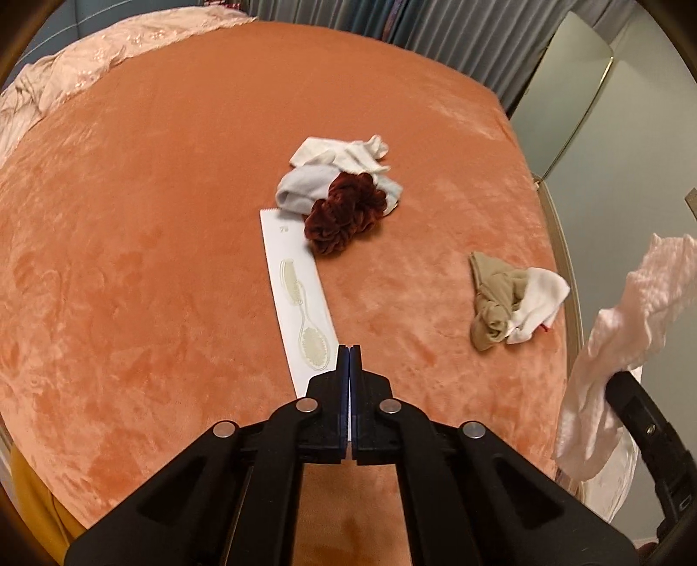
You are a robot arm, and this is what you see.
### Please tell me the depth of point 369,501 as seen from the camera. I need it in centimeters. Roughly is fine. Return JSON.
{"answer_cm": 15}

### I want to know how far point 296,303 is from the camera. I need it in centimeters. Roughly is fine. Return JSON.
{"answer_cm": 22}

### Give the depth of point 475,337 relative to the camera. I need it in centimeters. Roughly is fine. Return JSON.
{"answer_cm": 23}

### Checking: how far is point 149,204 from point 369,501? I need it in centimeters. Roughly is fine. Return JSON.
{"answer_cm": 35}

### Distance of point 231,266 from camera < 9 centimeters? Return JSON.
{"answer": false}

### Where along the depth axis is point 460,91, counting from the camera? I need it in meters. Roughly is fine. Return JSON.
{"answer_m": 0.70}

